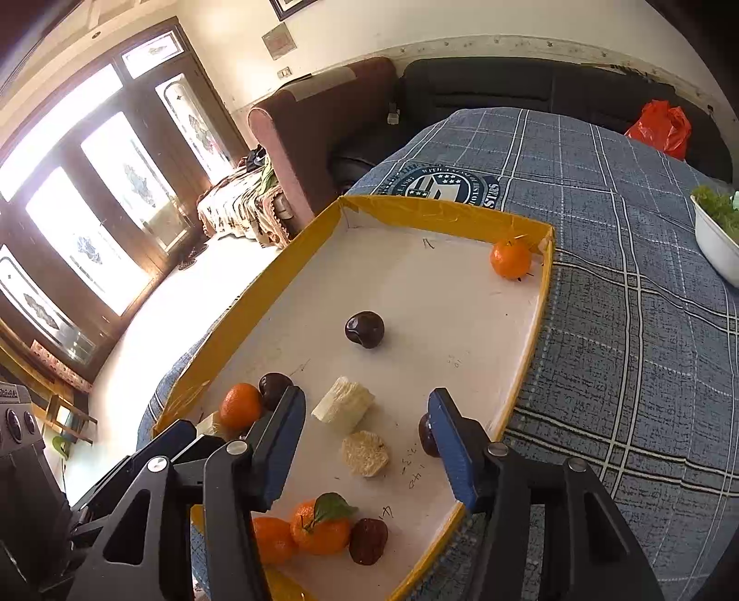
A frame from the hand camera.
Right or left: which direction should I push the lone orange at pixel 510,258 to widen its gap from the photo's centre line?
right
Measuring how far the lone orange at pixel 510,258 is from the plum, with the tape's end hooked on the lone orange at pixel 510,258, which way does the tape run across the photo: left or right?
left
